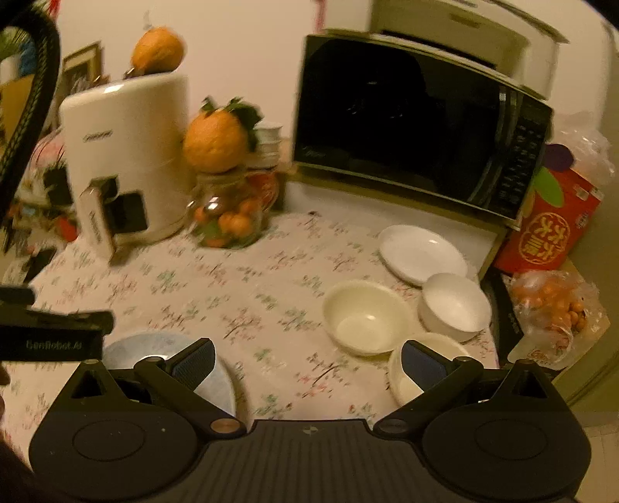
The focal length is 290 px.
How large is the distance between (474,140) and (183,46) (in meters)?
0.522

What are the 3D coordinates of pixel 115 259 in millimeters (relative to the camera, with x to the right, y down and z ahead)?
(-333, -23, 404)

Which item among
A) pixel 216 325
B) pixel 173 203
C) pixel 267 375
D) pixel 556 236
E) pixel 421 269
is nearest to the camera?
pixel 267 375

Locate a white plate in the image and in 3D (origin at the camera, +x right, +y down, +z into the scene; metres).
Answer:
[422,254], at (0.214, -0.036, 0.528)

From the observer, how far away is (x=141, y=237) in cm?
42.8

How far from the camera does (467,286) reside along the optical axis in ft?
1.292

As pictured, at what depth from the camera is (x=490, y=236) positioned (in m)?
0.523

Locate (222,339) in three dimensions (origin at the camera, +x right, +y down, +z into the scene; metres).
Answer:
(-0.107, 0.080, 0.327)

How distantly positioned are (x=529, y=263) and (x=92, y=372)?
2.866 ft

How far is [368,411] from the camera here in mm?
278

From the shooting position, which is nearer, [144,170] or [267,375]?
[267,375]

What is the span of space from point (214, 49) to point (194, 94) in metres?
0.161

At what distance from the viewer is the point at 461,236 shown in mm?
541

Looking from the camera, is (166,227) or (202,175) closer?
(202,175)

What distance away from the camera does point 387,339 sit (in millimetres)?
352

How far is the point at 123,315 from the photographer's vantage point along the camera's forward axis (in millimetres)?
327

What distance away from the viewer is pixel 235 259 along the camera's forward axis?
43.5 centimetres

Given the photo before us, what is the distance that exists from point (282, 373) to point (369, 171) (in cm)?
35.6
